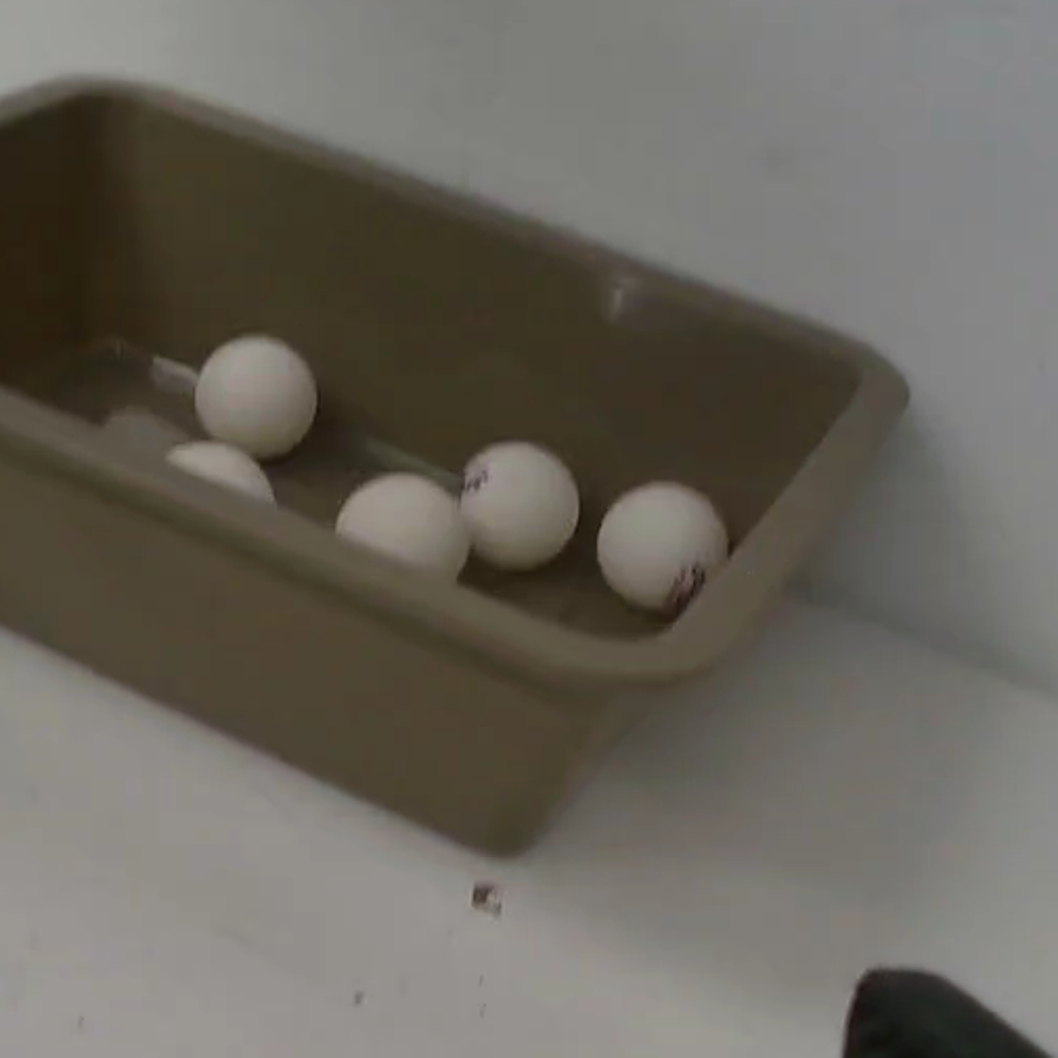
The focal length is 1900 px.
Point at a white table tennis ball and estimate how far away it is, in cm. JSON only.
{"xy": [660, 526], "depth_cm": 58.3}
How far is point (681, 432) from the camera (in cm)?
60.6
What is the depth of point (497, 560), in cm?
59.3
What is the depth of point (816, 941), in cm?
48.8
